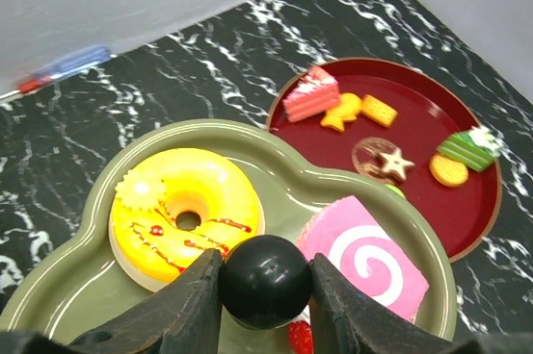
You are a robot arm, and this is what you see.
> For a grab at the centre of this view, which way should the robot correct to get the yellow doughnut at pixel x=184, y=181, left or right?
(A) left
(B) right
(A) left
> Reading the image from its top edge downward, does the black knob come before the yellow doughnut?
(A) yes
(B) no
(B) no
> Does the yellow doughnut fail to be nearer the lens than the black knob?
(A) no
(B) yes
(B) yes
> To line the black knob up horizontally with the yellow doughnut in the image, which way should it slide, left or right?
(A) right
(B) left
(B) left
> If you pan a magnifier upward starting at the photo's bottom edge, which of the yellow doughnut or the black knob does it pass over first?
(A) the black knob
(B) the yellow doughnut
(A) the black knob
